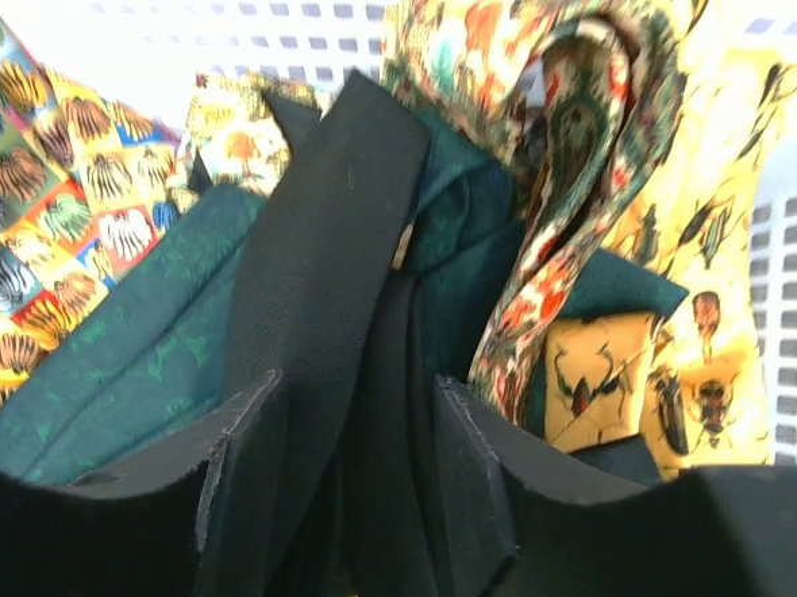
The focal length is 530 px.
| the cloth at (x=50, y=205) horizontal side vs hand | Left |
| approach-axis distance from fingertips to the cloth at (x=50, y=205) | 7.7 cm |
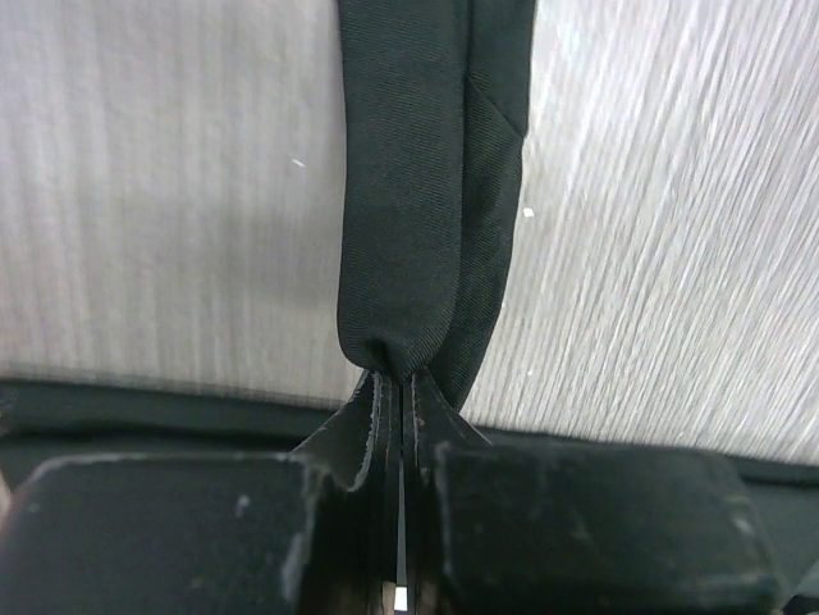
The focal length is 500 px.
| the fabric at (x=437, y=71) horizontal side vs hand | Right |
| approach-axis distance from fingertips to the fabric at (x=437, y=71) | 6.5 cm |
